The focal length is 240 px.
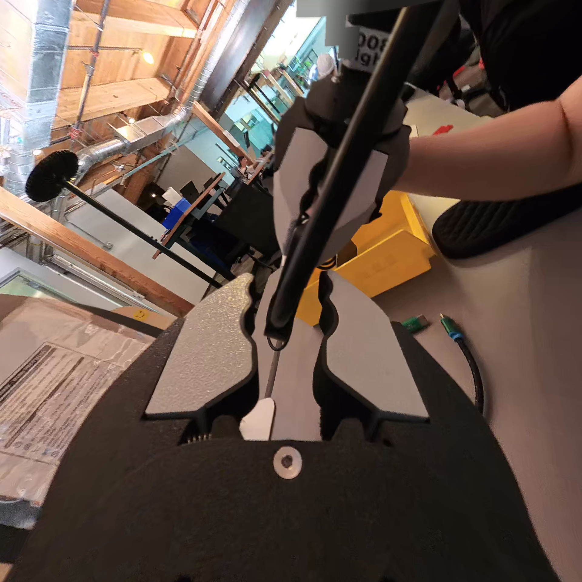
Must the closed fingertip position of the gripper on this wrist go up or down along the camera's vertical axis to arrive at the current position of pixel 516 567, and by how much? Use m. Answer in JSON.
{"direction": "down", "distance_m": 0.054}

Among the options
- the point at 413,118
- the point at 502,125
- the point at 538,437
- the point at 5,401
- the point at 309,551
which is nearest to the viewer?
the point at 309,551

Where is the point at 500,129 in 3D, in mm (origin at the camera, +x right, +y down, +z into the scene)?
(225, -174, 263)

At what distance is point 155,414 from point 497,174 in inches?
14.66

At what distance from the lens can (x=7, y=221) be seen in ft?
8.08

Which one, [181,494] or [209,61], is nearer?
[181,494]

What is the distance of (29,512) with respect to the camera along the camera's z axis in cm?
26.0

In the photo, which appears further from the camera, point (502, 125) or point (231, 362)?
point (502, 125)

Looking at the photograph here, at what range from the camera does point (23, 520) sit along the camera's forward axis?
0.838ft

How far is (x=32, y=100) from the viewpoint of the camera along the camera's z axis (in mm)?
2015

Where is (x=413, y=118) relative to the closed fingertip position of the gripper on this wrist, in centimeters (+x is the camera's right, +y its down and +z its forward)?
(46.5, -64.4, 78.1)

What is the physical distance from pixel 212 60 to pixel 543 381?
6.67 metres

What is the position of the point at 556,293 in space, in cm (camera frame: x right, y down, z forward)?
(28.0, 0.3, 25.7)

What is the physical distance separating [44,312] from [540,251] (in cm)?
68.5

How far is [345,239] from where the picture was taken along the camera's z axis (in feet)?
0.50

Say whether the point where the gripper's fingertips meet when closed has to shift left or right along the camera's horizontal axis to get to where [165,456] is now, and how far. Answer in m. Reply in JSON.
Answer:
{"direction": "left", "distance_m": 0.024}

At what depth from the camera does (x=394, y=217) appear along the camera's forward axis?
0.53 meters

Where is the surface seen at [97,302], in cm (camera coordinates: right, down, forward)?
(-286.8, 17.3, 361.2)

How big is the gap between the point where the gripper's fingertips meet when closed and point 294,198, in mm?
51

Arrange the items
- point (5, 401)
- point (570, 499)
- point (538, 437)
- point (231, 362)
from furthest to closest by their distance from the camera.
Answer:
point (5, 401), point (538, 437), point (570, 499), point (231, 362)

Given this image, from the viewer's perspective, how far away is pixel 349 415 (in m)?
0.07

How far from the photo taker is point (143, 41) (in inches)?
159.40

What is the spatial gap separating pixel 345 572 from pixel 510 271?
38.4 centimetres

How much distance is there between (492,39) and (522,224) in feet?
2.57

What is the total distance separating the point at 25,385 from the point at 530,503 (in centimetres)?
54.7

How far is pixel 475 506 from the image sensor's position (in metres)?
0.05

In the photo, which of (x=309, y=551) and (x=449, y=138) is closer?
(x=309, y=551)
